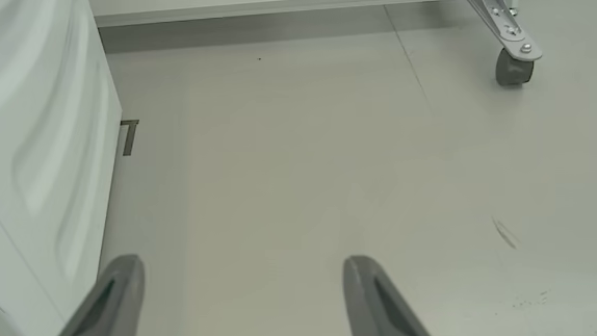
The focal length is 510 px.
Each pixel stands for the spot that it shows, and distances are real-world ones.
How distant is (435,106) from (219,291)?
43.7cm

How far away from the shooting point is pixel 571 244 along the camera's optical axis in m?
0.602

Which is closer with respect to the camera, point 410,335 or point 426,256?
point 410,335

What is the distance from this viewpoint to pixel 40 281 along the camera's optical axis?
0.374 meters

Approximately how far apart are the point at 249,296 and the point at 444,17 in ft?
2.229

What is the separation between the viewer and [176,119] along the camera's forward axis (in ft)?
2.569

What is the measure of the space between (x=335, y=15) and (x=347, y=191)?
1.534 feet

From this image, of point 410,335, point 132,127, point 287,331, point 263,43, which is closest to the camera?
point 410,335

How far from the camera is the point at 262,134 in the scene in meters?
0.753

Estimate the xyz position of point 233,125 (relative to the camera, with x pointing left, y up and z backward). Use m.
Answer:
(0.100, 0.063, -0.770)

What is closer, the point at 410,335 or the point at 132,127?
the point at 410,335

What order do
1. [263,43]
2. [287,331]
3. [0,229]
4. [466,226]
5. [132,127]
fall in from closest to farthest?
1. [0,229]
2. [287,331]
3. [466,226]
4. [132,127]
5. [263,43]

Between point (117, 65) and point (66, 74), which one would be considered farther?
point (117, 65)

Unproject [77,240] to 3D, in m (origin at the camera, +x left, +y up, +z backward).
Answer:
(0.222, -0.069, -0.481)

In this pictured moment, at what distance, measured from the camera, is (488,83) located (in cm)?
84.1

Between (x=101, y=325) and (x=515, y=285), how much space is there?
0.548 metres

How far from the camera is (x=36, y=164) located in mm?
408

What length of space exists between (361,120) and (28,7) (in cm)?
46.3

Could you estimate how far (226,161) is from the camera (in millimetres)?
707

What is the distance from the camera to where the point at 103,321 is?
0.278 ft

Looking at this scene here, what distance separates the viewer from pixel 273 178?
2.232 feet

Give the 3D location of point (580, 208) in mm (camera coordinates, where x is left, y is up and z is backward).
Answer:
(-325, -50, -645)

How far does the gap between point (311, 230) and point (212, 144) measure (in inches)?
8.51
